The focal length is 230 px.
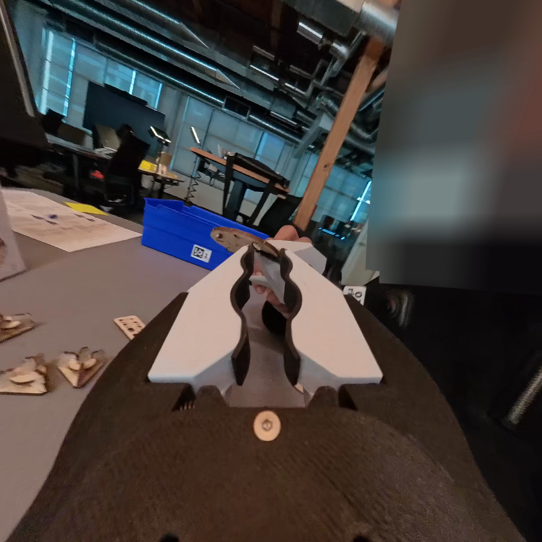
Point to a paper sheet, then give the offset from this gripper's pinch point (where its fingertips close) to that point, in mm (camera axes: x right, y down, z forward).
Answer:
[58, 223], offset (-416, -80, 294)

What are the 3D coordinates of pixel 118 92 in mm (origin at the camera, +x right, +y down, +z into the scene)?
(-3292, -3858, 4906)

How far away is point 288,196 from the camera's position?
2.136 meters

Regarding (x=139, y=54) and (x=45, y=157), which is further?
(x=139, y=54)

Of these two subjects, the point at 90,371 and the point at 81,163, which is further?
the point at 81,163

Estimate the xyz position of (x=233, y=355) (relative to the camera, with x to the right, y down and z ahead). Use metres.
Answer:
(-0.011, 0.026, 0.069)

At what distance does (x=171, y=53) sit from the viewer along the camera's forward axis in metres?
4.198

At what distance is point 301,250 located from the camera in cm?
19.2

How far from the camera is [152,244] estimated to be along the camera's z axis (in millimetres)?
508

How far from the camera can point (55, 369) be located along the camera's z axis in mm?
185

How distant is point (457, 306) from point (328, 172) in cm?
286.9

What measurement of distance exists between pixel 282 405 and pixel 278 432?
0.718 feet

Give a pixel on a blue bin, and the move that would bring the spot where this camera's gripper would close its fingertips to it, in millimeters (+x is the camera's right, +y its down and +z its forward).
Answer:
[181, 231], offset (-194, -71, 342)

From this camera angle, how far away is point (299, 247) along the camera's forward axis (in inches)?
7.54

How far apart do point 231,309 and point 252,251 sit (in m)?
0.054

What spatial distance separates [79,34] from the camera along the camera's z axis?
488.9 cm

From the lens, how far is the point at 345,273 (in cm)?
405.4

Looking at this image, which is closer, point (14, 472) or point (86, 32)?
point (14, 472)

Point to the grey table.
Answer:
(88, 278)

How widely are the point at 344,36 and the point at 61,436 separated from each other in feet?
10.477
